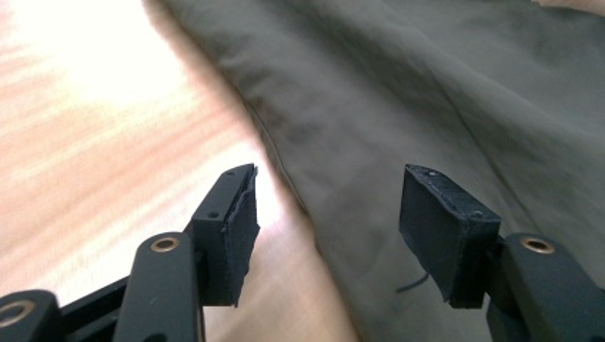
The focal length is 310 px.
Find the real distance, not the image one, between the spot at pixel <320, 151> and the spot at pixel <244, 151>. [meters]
0.036 meters
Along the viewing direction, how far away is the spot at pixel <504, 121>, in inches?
5.9 inches
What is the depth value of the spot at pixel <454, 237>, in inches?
2.8 inches
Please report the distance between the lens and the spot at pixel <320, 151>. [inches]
5.7 inches
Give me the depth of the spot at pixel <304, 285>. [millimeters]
124 millimeters
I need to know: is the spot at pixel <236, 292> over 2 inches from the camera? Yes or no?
Yes
